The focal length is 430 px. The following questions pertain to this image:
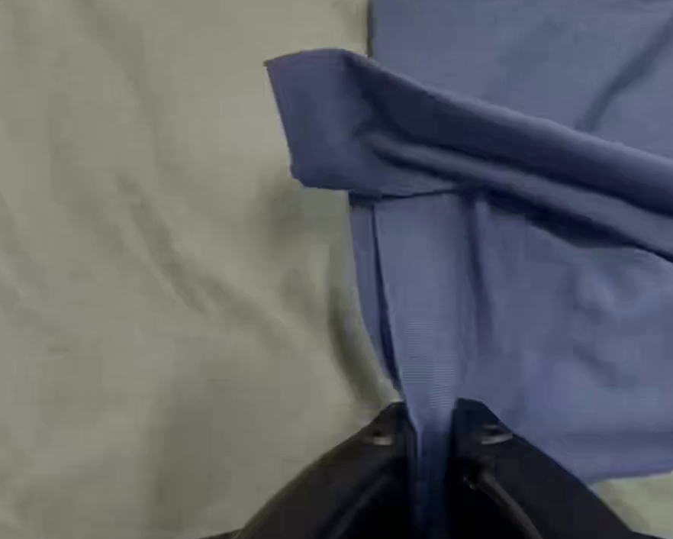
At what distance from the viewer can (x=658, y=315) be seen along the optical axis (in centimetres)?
14.0

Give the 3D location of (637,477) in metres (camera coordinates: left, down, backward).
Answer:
(-0.114, 0.089, -0.134)

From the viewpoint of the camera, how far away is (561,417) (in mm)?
138

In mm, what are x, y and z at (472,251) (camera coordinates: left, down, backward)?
(-51, -6, -158)

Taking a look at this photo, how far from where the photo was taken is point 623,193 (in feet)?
0.488

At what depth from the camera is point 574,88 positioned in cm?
17.7

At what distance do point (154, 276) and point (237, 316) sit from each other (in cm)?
3.8

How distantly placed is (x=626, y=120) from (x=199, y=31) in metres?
0.229

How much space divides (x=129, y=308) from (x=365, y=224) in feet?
0.311

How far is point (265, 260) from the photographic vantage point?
15.7cm

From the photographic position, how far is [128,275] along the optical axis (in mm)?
160

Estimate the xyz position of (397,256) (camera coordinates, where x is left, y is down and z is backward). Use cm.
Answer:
(-2.1, -0.4, -15.3)

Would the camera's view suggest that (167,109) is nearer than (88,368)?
No

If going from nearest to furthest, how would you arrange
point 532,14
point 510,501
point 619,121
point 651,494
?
point 510,501, point 651,494, point 619,121, point 532,14

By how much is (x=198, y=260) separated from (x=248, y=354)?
40mm

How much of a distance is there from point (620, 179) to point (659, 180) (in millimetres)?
20

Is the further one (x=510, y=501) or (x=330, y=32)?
(x=330, y=32)

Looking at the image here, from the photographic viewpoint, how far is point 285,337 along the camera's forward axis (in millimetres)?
147

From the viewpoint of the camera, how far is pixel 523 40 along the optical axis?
0.624 feet

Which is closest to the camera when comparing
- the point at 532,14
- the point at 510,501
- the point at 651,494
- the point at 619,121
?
the point at 510,501

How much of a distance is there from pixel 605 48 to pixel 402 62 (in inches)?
4.56

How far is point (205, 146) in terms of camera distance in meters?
0.178

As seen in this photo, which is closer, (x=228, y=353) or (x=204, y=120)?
(x=228, y=353)
